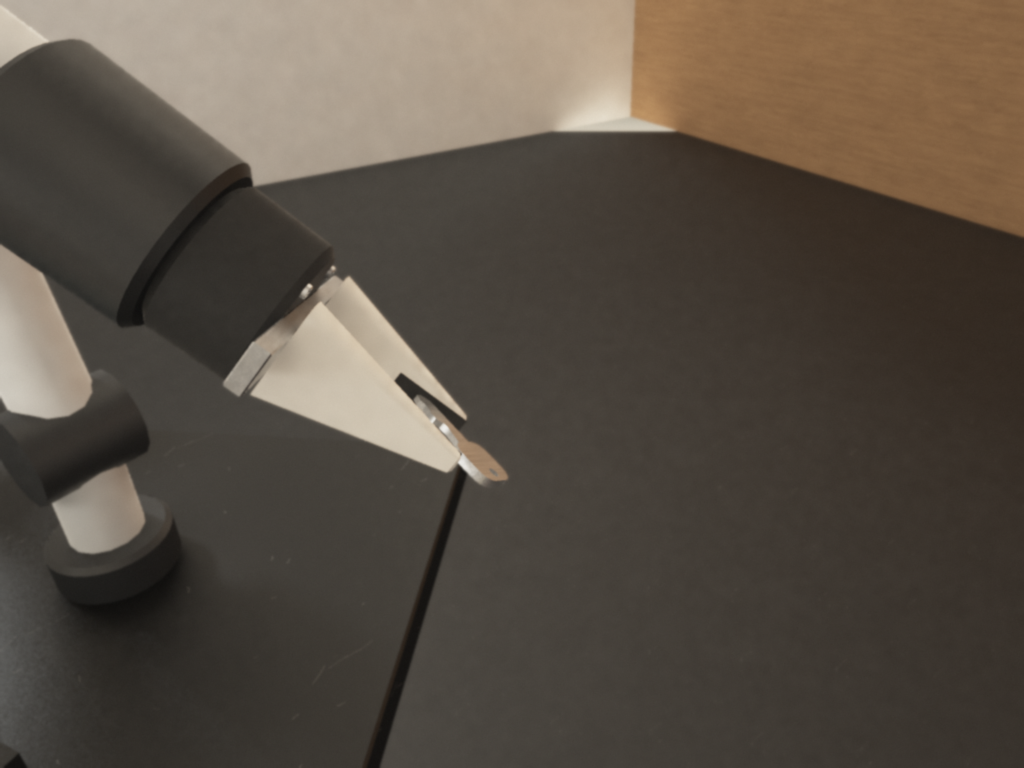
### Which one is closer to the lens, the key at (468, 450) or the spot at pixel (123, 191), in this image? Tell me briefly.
Closer: the spot at pixel (123, 191)

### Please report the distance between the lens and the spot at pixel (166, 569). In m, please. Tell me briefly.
0.580 m.

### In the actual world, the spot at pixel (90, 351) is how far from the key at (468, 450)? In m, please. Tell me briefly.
Straight line: 2.456 m.

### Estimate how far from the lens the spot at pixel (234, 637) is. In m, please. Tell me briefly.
That's 0.533 m.

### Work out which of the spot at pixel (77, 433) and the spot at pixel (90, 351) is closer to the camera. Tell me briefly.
The spot at pixel (77, 433) is closer.

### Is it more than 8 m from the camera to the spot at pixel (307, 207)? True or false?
false

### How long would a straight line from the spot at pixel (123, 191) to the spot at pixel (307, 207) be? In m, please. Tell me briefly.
Roughly 3.394 m.

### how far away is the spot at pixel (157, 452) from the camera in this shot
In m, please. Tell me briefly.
That's 0.718 m.

